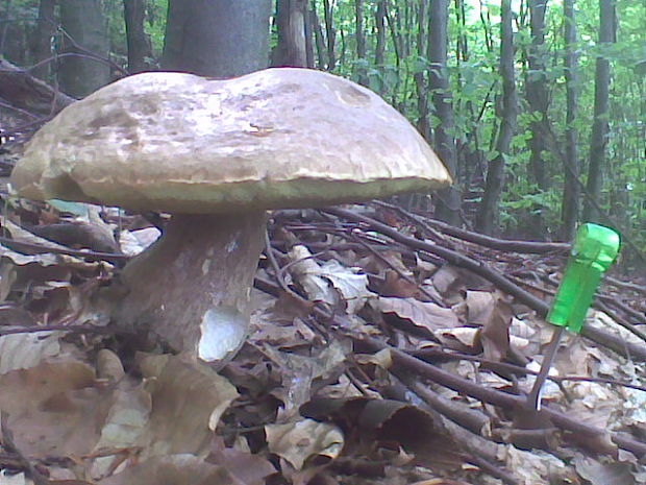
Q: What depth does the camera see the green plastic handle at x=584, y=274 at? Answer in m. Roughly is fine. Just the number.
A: 0.55
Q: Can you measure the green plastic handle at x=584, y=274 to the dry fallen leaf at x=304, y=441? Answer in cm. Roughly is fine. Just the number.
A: 18
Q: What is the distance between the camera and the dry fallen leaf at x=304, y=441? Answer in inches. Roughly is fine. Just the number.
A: 21
